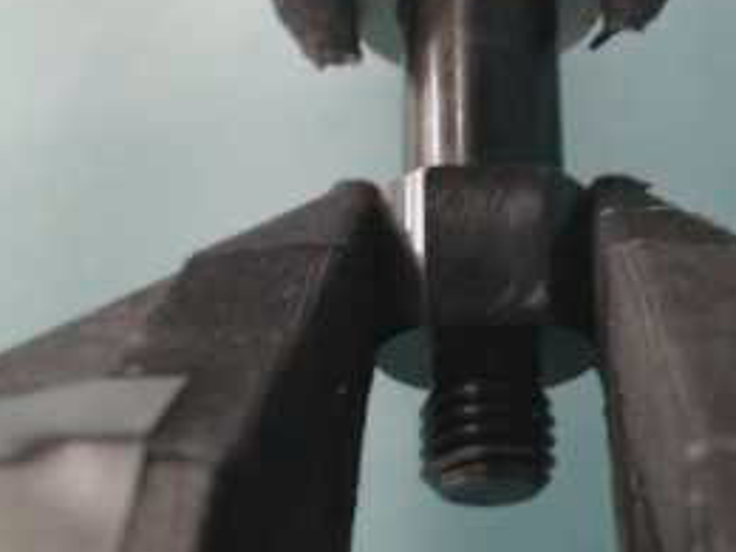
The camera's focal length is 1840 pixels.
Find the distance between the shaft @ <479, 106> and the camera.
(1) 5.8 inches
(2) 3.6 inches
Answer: (1) 5.8 inches
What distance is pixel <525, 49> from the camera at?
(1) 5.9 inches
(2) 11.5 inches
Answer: (1) 5.9 inches
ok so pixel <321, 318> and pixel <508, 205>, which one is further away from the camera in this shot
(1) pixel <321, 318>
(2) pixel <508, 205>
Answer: (2) pixel <508, 205>
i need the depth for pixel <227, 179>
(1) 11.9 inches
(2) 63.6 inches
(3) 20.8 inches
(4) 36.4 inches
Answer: (1) 11.9 inches
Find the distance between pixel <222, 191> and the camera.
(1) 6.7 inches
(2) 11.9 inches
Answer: (2) 11.9 inches
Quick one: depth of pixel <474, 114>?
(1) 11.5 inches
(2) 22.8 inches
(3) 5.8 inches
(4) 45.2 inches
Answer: (3) 5.8 inches
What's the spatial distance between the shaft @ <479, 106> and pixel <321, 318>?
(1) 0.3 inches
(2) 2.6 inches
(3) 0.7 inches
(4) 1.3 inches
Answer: (4) 1.3 inches
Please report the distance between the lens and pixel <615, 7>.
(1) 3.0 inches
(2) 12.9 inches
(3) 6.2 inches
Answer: (3) 6.2 inches
